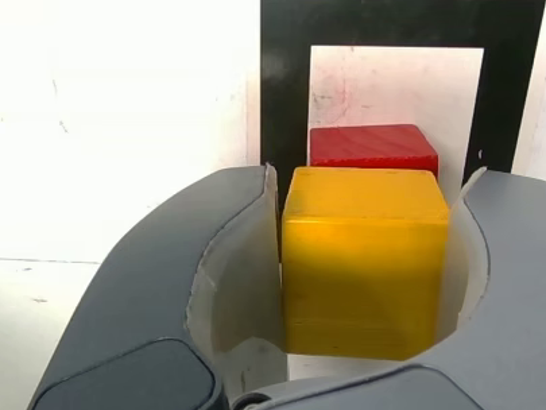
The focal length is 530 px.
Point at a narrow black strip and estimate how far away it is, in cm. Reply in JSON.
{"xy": [500, 23], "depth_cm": 18.1}
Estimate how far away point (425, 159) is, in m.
0.16
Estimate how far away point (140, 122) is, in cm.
20.3
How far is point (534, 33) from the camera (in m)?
0.18
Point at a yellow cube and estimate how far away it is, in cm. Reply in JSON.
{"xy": [363, 236], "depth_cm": 11.5}
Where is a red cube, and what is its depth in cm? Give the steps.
Position in the image: (363, 146)
Edge pixels: (311, 141), (434, 151)
Apparent size = √((434 - 311)² + (151 - 141)²) = 123 px
Real size ≈ 4.3 cm
Distance = focal length × real size / apparent size = 530 × 4.3 / 123 = 18.5 cm
